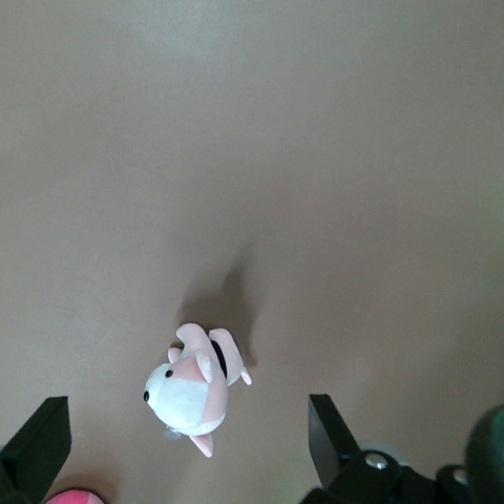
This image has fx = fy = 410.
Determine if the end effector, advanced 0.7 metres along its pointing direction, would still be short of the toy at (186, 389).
no
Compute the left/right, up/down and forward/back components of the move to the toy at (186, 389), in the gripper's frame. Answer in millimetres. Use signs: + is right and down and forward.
[-24, 158, 349]
